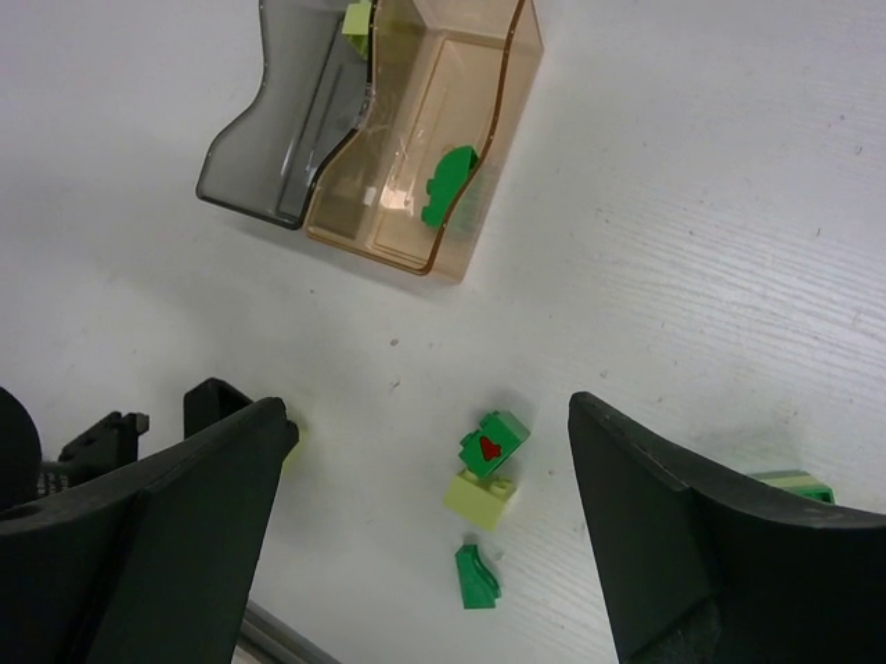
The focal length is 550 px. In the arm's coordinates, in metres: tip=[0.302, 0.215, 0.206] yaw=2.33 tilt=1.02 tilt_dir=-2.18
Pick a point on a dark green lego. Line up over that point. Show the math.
Dark green lego: at (500, 436)
Going straight down, the gripper lands at: (538, 400)
Offset right in the picture: about -0.016 m
Offset up in the picture: about -0.018 m
Picture right, in the arm's axes = (cos(yaw), sin(yaw)) = (cos(2.33), sin(2.33)) = (-0.688, 0.725)
Picture up, in the arm's axes = (-sin(yaw), cos(yaw)) = (-0.725, -0.688)
Move = offset right * picture right + offset up * picture up = -0.016 * (-0.688, 0.725) + (-0.018) * (-0.725, -0.688) = (0.024, 0.001) m
Target = tip + move = (0.302, 0.215) + (0.024, 0.001) = (0.326, 0.216) m
Length of the move = sqrt(0.024^2 + 0.001^2) = 0.024 m
Lined up already (within 0.02 m)? 0.024 >= 0.02, so no
